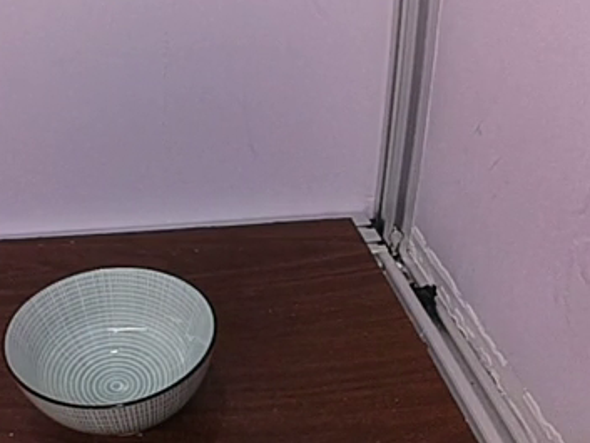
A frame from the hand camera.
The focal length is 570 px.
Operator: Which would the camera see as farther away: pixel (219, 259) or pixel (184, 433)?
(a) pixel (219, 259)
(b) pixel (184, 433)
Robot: a
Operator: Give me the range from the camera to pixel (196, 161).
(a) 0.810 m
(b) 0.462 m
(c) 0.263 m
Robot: b
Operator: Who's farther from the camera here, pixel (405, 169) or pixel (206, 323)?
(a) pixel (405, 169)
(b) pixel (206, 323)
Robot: a
